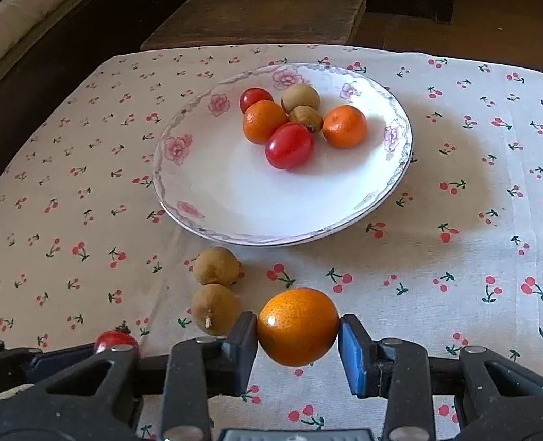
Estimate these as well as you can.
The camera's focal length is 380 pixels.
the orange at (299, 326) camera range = 129mm
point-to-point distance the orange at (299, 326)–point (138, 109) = 328mm
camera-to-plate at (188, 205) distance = 257mm
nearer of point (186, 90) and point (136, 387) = point (136, 387)
